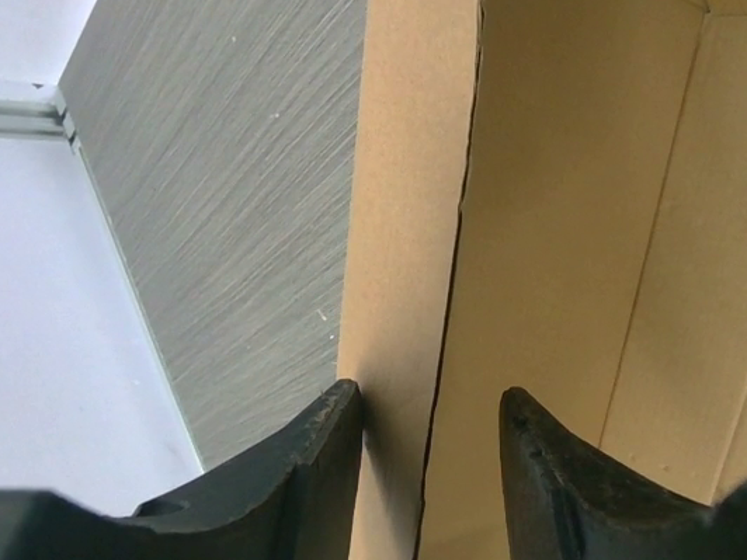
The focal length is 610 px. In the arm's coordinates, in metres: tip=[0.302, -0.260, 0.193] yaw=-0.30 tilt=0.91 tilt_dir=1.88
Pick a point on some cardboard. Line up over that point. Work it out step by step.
Cardboard: pixel (733, 271)
Going straight down, the gripper lands at: (427, 398)
Gap right in the picture: about 0.035 m
Gap up in the picture: about 0.021 m
Picture right, in the arm's axes = (cos(yaw), sin(yaw)) = (cos(-0.30), sin(-0.30)) = (0.955, -0.296)
Picture up, in the arm's axes = (-sin(yaw), cos(yaw)) = (0.296, 0.955)
Move = gap right * picture right + gap up * picture up = 0.035 * (0.955, -0.296) + 0.021 * (0.296, 0.955) = (0.040, 0.010) m
Target = tip + move = (0.302, -0.260) + (0.040, 0.010) = (0.342, -0.250) m
Length of the move = sqrt(0.040^2 + 0.010^2) = 0.041 m
Lined up before the move (within 0.02 m)? 0.041 >= 0.02, so no
